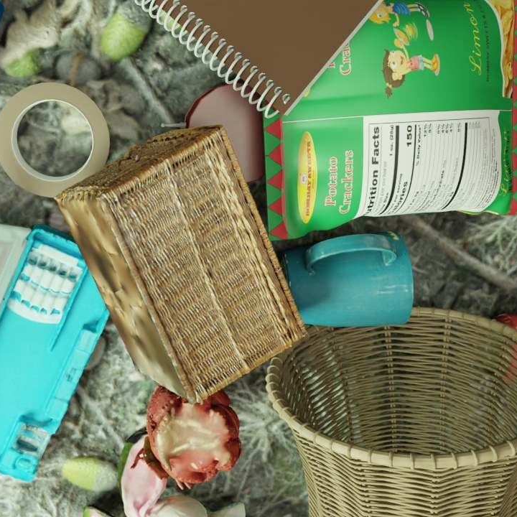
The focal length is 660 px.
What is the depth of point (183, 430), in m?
0.533
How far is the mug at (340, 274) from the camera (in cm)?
57.4
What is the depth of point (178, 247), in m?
0.473
